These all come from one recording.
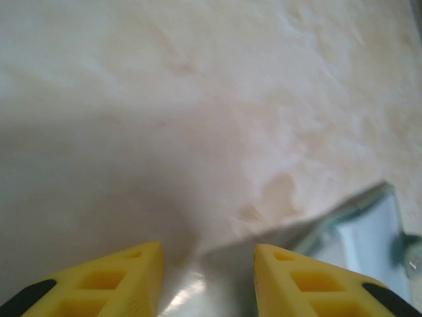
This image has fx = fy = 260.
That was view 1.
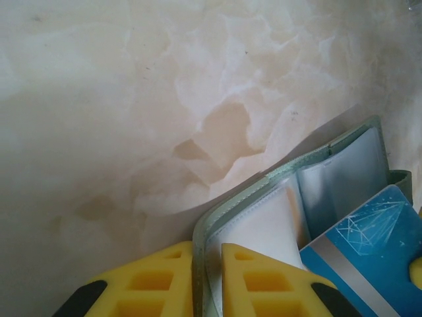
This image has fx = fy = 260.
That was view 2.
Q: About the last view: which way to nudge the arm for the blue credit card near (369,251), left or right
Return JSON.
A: {"result": "right"}
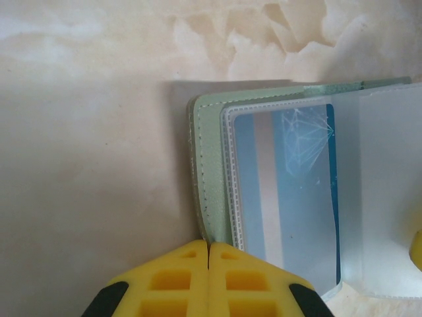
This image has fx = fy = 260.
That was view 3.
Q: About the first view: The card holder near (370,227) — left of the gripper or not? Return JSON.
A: {"result": false}
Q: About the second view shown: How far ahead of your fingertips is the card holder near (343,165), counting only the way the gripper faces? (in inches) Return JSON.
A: {"result_in": 2.5}
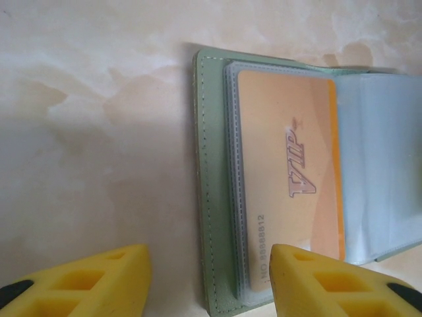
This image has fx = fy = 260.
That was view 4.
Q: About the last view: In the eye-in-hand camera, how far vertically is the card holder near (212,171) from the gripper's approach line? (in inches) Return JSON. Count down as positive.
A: {"down_in": -0.9}
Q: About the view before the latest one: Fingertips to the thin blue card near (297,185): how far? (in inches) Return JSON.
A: {"result_in": 1.8}
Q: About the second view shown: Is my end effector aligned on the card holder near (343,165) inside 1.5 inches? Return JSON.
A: {"result": false}
